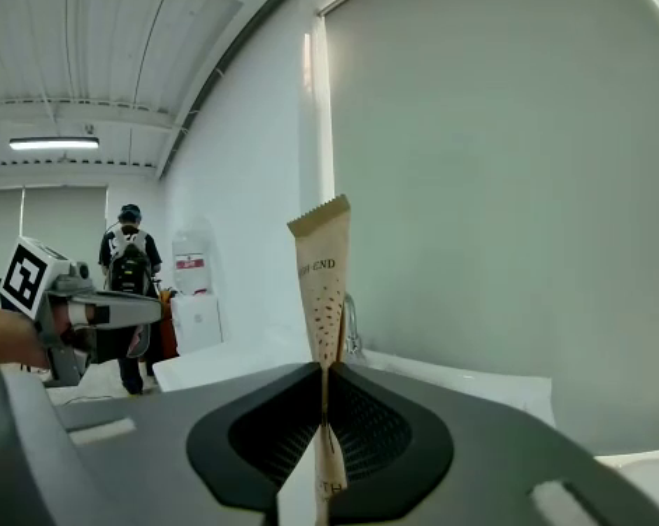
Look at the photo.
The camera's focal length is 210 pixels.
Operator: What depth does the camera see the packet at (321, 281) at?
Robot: Approximately 11.7 centimetres.
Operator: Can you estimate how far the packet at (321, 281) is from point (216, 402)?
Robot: Approximately 7.6 centimetres.
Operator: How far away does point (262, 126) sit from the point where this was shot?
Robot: Approximately 94.1 centimetres.
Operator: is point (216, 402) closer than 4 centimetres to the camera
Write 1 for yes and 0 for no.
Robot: 0
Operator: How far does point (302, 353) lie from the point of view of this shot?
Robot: Approximately 73.3 centimetres.
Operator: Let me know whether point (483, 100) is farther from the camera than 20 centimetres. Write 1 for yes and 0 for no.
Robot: 1
